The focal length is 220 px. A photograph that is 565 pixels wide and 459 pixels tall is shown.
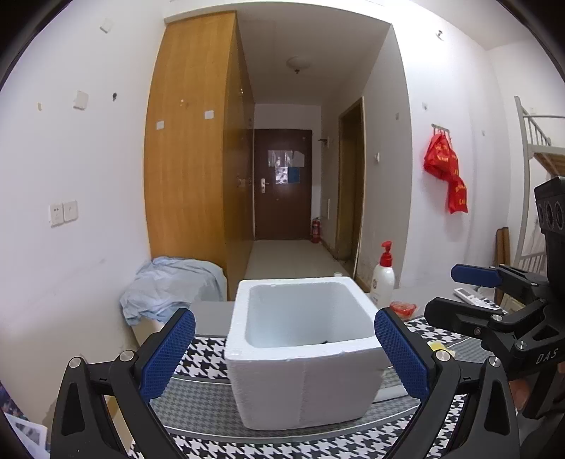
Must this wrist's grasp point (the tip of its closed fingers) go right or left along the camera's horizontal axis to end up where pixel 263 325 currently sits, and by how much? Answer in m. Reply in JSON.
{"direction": "left", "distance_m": 0.033}

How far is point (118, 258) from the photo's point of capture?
3.224 feet

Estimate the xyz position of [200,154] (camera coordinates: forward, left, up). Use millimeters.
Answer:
(1233, 538, 580)

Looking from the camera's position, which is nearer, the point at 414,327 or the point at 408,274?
the point at 414,327

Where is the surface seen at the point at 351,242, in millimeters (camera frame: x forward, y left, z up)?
(2919, -932, 40)

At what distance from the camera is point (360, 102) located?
1.840m

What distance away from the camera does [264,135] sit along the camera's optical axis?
139.08 inches

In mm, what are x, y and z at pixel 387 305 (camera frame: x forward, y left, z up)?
(422, -225, -132)

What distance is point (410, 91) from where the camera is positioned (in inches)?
42.19

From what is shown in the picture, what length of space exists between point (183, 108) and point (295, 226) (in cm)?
306.4

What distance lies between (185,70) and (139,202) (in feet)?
3.281

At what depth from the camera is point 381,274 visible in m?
0.418

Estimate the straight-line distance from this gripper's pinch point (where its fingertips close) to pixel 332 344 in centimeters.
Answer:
9.9

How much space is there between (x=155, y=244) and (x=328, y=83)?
9.704ft

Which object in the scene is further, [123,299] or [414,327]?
[123,299]

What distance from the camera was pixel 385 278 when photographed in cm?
41.2

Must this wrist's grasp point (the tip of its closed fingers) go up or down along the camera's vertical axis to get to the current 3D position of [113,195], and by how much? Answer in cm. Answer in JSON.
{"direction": "up", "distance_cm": 31.0}

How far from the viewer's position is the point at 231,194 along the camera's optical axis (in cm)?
166.3

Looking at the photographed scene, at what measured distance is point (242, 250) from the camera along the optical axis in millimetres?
2298

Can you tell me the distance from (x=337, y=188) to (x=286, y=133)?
1544mm

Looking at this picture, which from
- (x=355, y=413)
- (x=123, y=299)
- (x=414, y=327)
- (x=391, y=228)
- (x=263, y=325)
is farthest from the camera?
(x=391, y=228)

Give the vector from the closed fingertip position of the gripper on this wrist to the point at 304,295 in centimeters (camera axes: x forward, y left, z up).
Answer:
(20.3, -3.2, -4.4)

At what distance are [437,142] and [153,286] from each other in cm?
208.8

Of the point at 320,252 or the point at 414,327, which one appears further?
the point at 320,252

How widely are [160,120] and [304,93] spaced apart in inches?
104.80

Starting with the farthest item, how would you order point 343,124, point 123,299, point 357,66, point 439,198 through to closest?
point 343,124 > point 357,66 > point 439,198 > point 123,299

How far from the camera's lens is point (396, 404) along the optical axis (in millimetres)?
239
